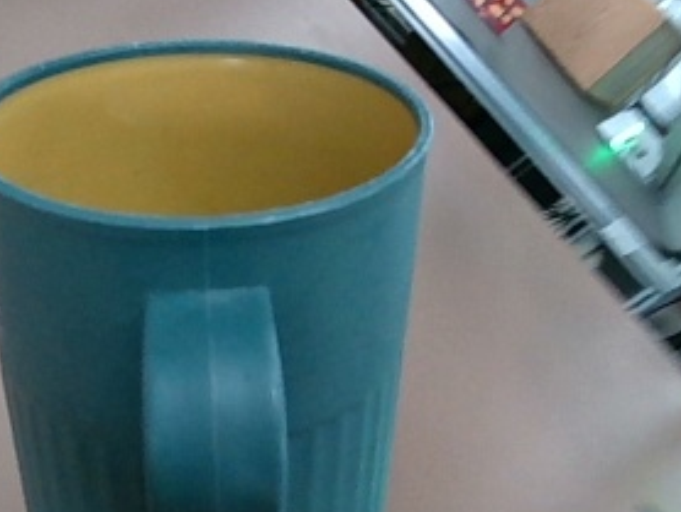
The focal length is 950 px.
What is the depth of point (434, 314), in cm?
94.3
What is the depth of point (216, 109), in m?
0.196
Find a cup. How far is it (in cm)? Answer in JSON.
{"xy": [199, 329], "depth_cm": 12.6}
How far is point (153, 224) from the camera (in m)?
0.130
